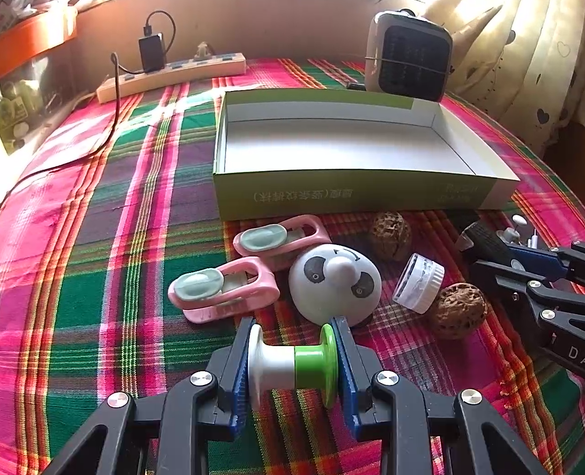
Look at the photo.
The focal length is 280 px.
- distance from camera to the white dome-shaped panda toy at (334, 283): 12 centimeters
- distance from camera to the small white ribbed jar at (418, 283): 12 centimeters
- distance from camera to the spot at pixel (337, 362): 9 centimeters
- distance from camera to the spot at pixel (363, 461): 9 centimeters
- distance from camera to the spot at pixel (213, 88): 34 centimeters
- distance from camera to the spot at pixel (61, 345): 11 centimeters
